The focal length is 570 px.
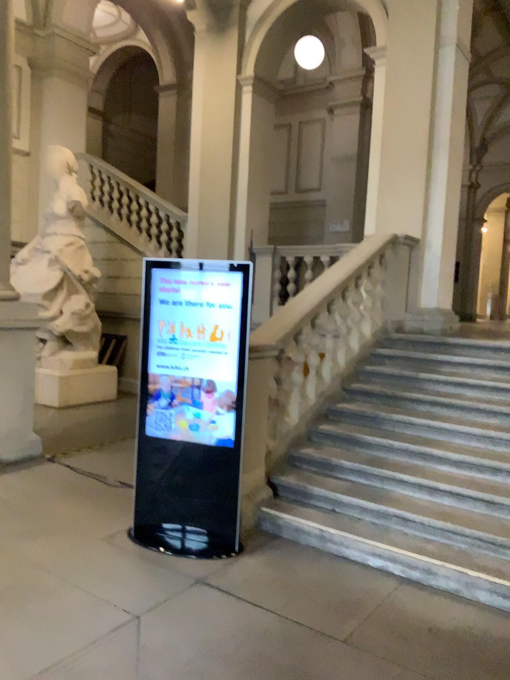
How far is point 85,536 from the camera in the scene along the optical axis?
12.0 feet

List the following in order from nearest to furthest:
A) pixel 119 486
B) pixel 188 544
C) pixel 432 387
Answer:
pixel 188 544 → pixel 119 486 → pixel 432 387

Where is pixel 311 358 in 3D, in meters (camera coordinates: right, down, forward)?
(0.46, 0.17, 4.78)

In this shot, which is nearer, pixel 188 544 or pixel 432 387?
pixel 188 544

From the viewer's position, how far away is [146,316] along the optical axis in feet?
12.1

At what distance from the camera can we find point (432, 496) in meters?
3.76

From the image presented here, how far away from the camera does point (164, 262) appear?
3.69 metres

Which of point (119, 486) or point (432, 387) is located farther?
point (432, 387)

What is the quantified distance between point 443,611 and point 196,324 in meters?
2.14

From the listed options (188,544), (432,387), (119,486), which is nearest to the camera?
(188,544)

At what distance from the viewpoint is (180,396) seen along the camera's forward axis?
12.0ft

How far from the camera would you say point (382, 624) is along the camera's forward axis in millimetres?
2855

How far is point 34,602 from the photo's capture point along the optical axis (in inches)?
112

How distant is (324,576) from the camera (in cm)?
330

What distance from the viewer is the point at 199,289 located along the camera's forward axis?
142 inches

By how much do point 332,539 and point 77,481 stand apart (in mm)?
2207

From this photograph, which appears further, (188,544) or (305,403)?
(305,403)

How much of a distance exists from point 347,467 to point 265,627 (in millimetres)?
1676

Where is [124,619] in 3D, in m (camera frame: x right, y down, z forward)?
(-0.64, 1.36, 2.76)

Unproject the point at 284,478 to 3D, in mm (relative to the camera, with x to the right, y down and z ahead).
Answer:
(212, 1054, 4281)

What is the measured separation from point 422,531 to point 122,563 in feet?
6.03

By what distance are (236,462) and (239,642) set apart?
119 cm

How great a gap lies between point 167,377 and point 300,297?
1504 millimetres
